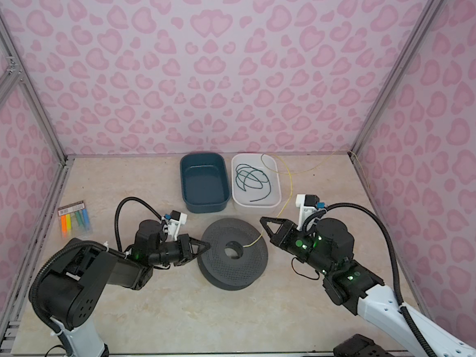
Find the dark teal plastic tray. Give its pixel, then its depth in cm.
(204, 175), 117.4 cm
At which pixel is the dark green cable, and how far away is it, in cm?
(235, 171), 113.3 cm
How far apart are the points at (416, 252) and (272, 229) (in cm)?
43.3
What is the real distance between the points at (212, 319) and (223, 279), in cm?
11.3
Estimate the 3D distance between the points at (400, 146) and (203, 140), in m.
0.683
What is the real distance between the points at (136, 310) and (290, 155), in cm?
82.4
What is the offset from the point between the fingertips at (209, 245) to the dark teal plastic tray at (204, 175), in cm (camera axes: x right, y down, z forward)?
-0.3, -20.9, 29.6
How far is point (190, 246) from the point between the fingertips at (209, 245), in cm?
6.4
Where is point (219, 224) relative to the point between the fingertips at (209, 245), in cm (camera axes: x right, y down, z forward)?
3.4, -5.7, 3.8
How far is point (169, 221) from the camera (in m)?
0.864
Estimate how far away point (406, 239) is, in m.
0.984
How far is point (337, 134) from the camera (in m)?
1.206
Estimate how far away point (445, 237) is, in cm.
83.7
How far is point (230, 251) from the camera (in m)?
0.948
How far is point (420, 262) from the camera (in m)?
0.924
